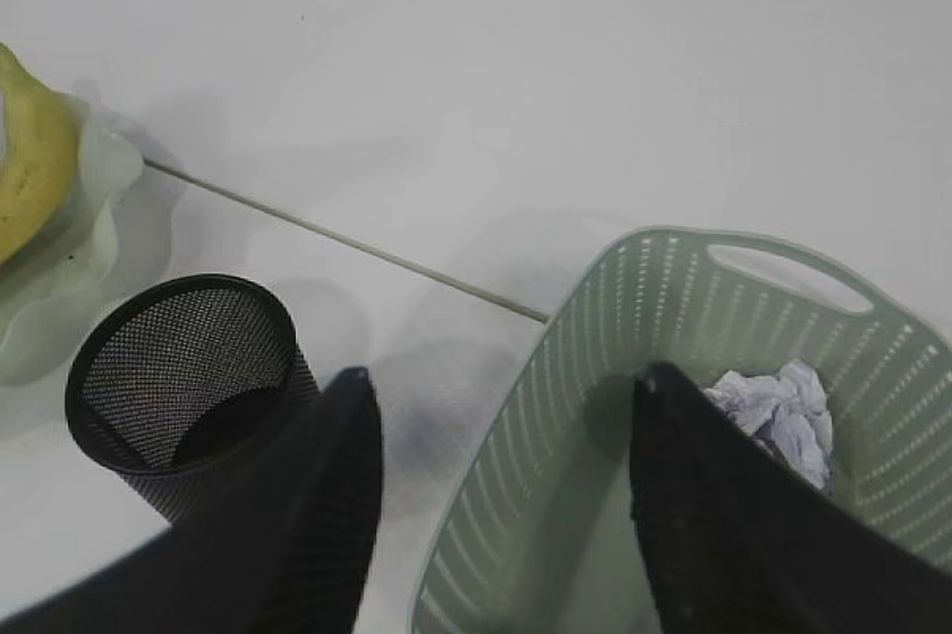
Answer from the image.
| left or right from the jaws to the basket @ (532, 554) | Right. |
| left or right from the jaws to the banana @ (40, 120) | Left. |
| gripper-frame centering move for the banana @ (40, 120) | Left by 24.9 centimeters / down by 5.3 centimeters. |
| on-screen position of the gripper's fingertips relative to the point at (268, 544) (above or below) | Above. |
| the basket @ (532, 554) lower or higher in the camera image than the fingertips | Lower. |
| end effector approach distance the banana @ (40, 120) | 32.4 centimeters. |
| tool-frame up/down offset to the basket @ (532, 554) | Down by 19.5 centimeters. |
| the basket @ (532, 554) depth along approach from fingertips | 14.7 centimeters. |
